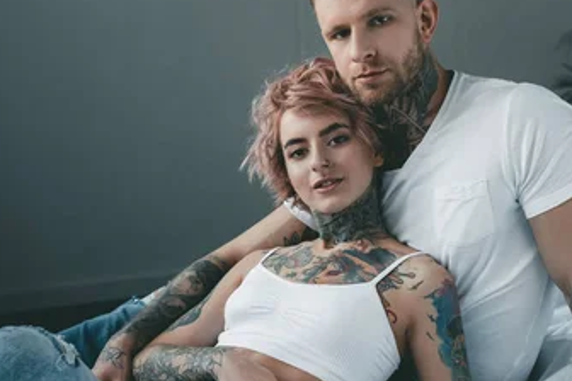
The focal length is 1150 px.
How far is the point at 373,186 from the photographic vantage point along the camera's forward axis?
2030 mm

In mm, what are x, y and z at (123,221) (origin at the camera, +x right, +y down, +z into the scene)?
(-589, 114, 4170)

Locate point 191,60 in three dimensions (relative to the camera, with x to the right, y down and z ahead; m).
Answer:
(-0.34, -0.46, 4.11)

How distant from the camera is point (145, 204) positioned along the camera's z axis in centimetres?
418

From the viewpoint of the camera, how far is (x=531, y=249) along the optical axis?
1.94 metres

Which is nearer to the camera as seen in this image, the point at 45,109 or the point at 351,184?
the point at 351,184

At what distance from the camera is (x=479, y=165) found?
1.91 meters

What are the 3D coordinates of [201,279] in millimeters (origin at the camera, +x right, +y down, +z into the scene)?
(-167, 177, 2281)

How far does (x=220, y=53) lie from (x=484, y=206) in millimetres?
2367

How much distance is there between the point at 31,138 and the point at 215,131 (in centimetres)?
65

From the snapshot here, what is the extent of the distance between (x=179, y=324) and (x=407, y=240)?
1.56 feet

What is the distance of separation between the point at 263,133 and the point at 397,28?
307 mm

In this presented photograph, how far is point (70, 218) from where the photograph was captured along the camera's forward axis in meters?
4.13

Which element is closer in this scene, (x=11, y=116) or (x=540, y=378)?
(x=540, y=378)

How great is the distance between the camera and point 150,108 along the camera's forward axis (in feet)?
13.5

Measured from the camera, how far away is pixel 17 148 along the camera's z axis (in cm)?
404

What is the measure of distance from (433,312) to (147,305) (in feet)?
2.26

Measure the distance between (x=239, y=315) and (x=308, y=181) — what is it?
267mm

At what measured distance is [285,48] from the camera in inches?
165

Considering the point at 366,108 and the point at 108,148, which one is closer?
the point at 366,108

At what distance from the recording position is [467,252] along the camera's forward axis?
1923 mm
